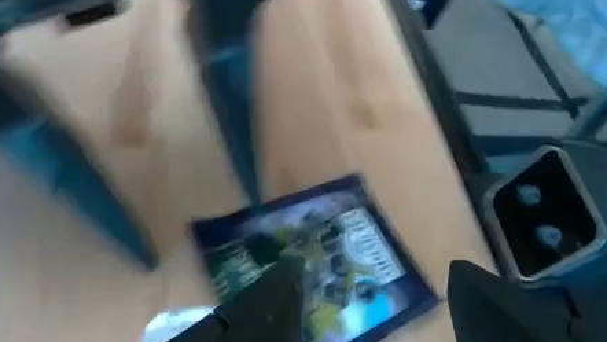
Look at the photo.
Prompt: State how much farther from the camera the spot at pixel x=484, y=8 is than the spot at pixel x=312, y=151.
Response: 190.2 centimetres.

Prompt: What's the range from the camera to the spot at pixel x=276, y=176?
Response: 18.2 centimetres.

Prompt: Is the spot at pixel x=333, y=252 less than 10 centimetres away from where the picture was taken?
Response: Nope.

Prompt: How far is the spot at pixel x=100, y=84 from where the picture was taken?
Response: 18.6 centimetres.

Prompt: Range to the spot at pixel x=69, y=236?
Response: 14.7 centimetres.

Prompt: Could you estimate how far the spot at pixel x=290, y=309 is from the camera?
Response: 8.3 centimetres.

